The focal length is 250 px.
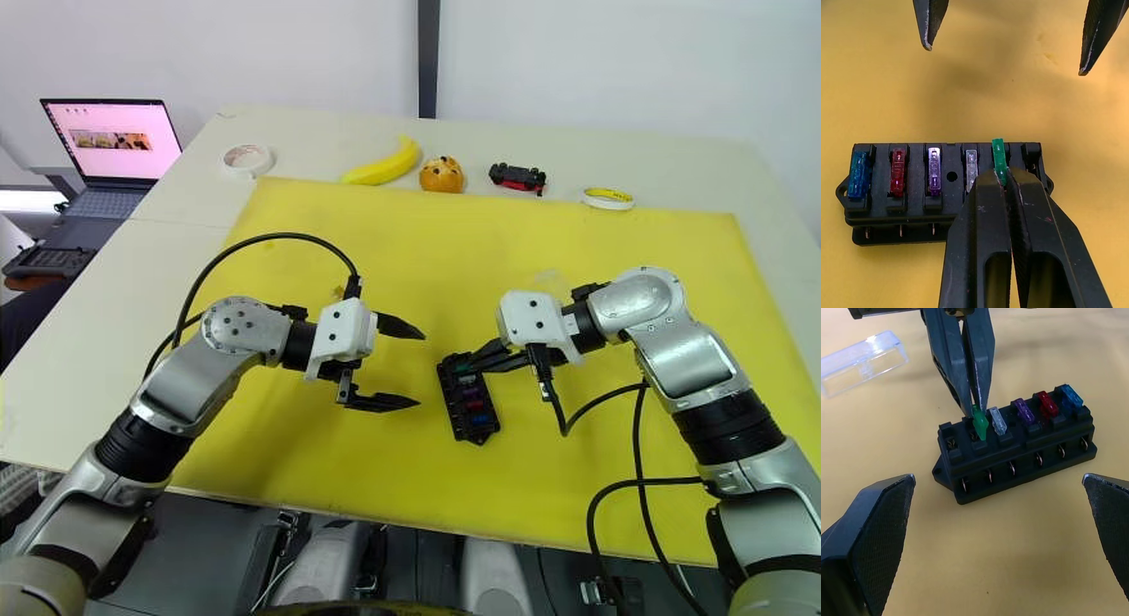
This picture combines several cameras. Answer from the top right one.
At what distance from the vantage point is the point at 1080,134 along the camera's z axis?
0.536ft

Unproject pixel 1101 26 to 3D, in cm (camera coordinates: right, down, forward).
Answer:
(5.4, -5.5, 10.6)

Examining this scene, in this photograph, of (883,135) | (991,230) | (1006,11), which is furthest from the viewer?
(1006,11)

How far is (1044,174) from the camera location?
0.410ft

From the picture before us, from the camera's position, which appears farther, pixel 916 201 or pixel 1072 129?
pixel 1072 129

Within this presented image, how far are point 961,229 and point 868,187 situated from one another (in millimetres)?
63

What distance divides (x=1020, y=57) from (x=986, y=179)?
131 mm

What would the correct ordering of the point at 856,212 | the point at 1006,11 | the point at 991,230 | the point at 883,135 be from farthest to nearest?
the point at 1006,11
the point at 883,135
the point at 856,212
the point at 991,230

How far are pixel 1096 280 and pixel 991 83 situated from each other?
13.8 cm

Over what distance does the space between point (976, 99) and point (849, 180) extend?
0.297 ft

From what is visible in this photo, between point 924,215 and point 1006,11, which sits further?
point 1006,11

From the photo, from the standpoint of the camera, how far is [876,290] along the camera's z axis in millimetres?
117

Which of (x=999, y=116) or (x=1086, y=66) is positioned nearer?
(x=1086, y=66)

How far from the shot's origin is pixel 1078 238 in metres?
0.064

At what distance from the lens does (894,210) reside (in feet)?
0.353

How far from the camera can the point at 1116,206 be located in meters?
0.147

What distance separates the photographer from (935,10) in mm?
113

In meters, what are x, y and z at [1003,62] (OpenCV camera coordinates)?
(0.020, -0.066, 0.179)

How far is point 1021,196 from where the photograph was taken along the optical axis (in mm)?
73

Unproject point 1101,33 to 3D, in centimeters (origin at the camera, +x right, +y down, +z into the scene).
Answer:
(5.4, -5.2, 10.7)

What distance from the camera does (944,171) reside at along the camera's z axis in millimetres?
119

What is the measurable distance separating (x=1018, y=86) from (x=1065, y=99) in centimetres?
3.4

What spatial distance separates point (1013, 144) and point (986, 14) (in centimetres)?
12.6
